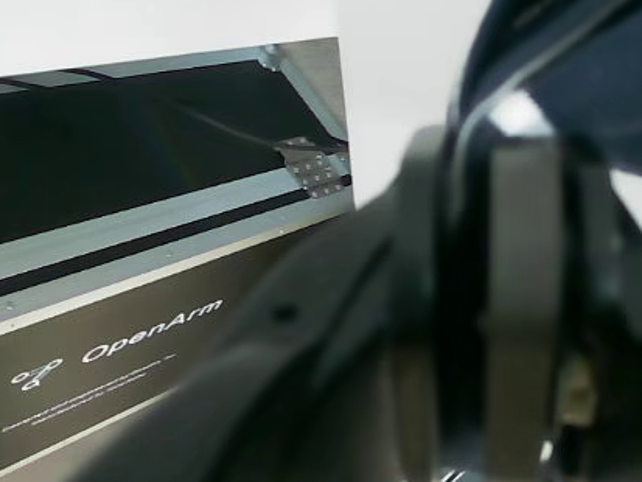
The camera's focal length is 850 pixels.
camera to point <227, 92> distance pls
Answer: 1.331 m.
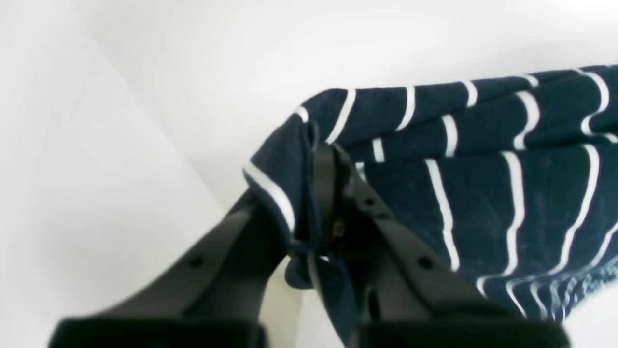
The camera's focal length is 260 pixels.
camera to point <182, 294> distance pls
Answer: 0.055 m.
